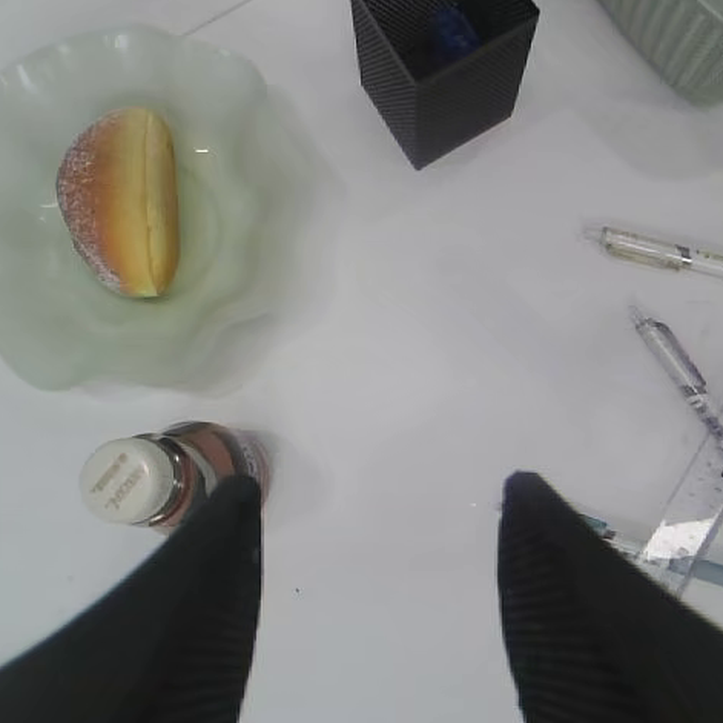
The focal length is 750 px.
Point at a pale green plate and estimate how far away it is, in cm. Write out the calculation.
Location: (13, 278)
Edge pixels: (114, 30), (124, 381)
Size in the image = √((124 - 114)² + (381 - 30)²) = 351 px
Physical size ≈ 20.7 cm
Distance from the camera = focal length · physical size / size in the image = 750 · 20.7 / 351 = 44.2 cm
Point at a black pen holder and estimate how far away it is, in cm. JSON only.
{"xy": [438, 97], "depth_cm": 38.8}
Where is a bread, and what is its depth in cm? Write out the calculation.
Location: (117, 181)
Edge pixels: (114, 113), (121, 294)
Size in the image = √((121 - 114)² + (294 - 113)²) = 181 px
Physical size ≈ 10.6 cm
Distance from the camera = focal length · physical size / size in the image = 750 · 10.6 / 181 = 43.9 cm
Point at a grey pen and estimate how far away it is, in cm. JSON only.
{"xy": [657, 335], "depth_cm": 43.6}
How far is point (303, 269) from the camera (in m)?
0.466
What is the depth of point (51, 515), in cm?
44.7
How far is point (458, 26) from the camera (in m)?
0.453
